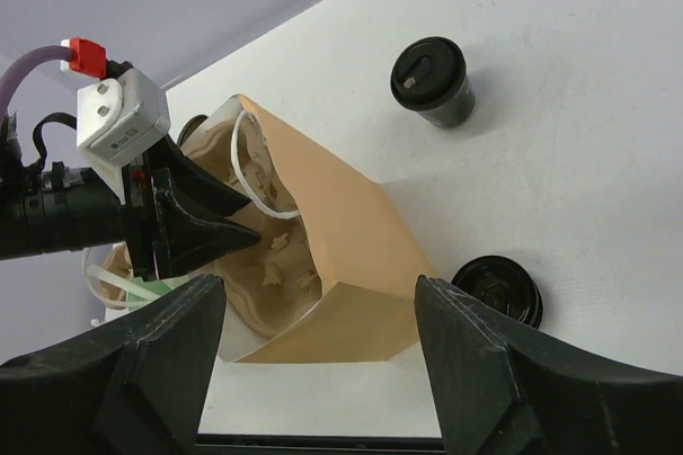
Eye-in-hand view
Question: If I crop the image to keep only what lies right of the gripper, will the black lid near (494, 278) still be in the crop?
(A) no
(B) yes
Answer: (B) yes

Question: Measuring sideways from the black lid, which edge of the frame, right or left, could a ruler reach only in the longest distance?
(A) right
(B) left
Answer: (B) left

